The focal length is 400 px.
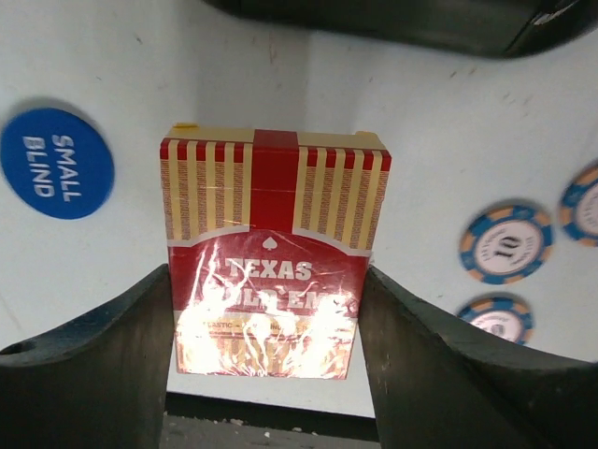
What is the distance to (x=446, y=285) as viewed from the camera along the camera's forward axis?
0.198 m

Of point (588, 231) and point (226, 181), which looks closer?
point (226, 181)

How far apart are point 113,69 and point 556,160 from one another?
0.181 m

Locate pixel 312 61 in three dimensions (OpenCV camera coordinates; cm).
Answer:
(0.5, -6.1, 15.1)

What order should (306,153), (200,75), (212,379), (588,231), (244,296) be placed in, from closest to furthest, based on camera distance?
(306,153) < (244,296) < (200,75) < (588,231) < (212,379)

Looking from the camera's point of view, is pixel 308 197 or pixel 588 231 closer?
pixel 308 197

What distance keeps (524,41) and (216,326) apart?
136 millimetres

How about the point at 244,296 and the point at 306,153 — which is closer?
the point at 306,153

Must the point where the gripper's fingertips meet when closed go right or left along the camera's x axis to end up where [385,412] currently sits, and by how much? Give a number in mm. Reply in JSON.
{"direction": "right", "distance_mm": 36}

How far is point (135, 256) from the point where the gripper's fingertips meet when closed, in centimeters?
7.7

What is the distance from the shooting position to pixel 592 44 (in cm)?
15.1

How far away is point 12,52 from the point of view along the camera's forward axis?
145 millimetres

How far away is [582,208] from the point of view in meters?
0.180

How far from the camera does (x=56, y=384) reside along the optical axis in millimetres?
60

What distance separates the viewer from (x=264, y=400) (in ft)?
0.765

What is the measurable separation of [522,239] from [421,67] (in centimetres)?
9.1

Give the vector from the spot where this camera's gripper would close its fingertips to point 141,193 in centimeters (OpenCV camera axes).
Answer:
(-5.8, -3.2, 2.4)

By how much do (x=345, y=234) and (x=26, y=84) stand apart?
13.8 cm

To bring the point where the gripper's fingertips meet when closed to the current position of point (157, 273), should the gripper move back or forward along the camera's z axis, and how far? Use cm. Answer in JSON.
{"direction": "back", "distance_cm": 2.3}

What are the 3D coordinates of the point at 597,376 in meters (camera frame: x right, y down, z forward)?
(0.032, 0.017, 0.046)

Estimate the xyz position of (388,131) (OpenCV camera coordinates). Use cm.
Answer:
(3.5, -3.7, 16.4)

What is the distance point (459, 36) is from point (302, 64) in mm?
54

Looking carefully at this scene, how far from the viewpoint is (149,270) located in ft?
0.625

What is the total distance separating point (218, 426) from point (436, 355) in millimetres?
199

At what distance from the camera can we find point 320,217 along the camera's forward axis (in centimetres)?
12.0

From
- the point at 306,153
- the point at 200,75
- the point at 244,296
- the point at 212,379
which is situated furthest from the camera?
the point at 212,379

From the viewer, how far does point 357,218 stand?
0.121 m
